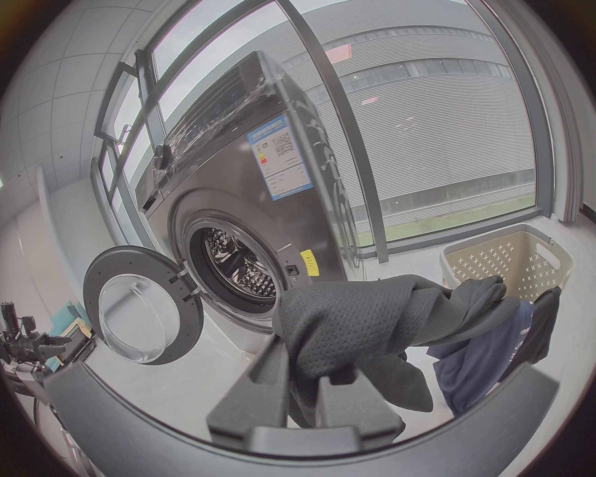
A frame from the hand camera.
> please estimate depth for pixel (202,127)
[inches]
8.4 inches
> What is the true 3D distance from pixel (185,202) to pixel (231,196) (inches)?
6.0 inches
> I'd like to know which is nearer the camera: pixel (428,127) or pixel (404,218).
pixel (428,127)
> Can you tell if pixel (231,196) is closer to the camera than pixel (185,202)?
yes
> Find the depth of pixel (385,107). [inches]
26.4 inches
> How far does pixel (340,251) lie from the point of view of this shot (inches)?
10.1 inches
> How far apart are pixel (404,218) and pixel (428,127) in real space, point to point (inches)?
22.7 inches
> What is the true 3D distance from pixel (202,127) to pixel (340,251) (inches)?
12.4 inches
